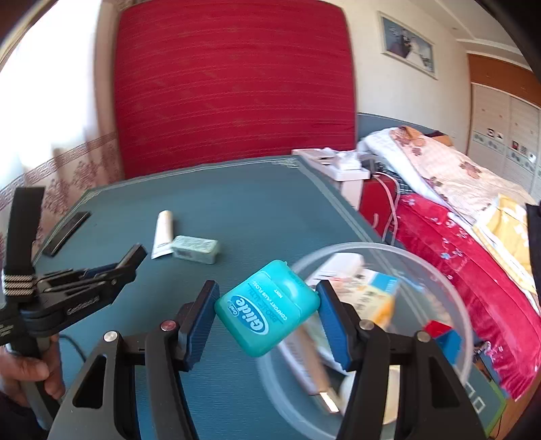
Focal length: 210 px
closest between the spot at (315, 210) and the spot at (279, 124):
The spot at (315, 210)
the spot at (428, 223) or the spot at (181, 205) farther away:
The spot at (428, 223)
the spot at (290, 59) depth value:
103.2 cm
distance from camera to the spot at (269, 173):
53.3 cm
the spot at (379, 336) z-depth:
6.7 cm
